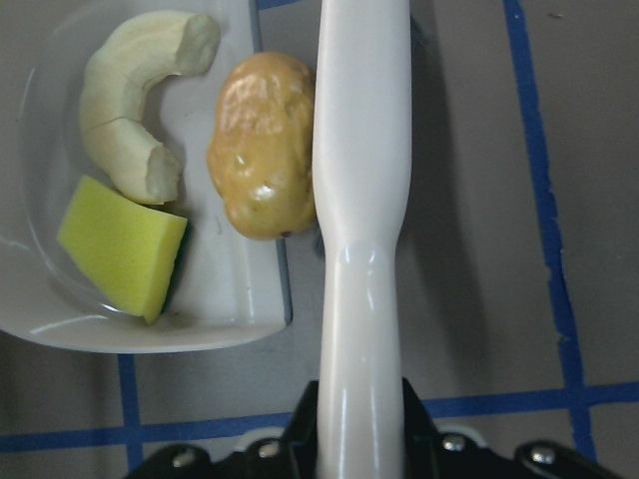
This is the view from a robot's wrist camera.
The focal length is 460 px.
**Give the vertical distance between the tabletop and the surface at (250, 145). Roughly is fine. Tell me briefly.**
It's 0.05 meters up.

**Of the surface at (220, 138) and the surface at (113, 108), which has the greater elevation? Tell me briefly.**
It's the surface at (220, 138).

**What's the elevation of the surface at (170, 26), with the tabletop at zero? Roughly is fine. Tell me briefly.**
Its height is 0.02 meters.

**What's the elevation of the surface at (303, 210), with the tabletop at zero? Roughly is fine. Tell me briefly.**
Its height is 0.04 meters.

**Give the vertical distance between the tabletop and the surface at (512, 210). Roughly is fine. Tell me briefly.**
Its height is 0.00 meters.

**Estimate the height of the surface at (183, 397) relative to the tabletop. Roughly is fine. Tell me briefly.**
It's 0.00 meters up.

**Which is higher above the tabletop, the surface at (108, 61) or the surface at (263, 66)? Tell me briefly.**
The surface at (263, 66) is higher.

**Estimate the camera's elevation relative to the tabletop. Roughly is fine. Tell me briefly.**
The camera is at 0.25 meters.

